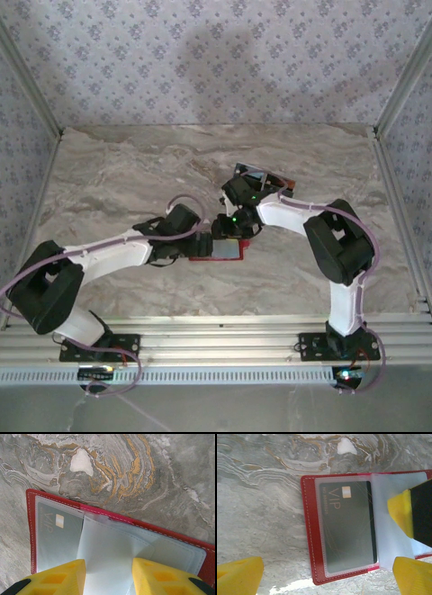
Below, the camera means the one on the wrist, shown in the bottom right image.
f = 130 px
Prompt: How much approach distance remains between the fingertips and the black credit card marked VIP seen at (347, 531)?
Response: 4.1 cm

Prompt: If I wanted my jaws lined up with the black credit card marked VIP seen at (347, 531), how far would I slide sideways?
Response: right: 1.9 cm

